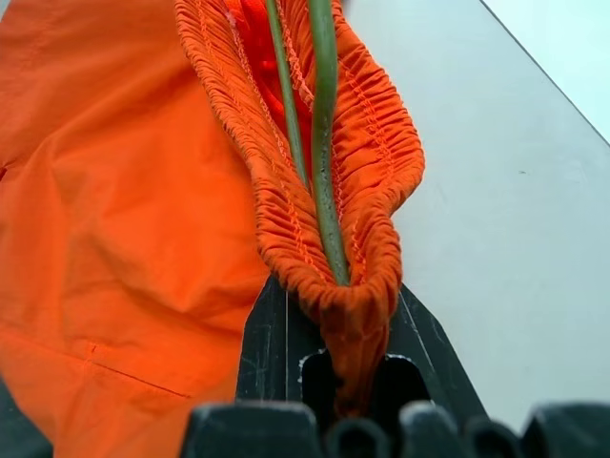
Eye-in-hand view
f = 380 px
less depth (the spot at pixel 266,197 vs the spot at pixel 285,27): The spot at pixel 266,197
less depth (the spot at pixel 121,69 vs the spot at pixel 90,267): The spot at pixel 90,267
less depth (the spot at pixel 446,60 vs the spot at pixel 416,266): The spot at pixel 416,266
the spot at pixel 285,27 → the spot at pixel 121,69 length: 0.118 m
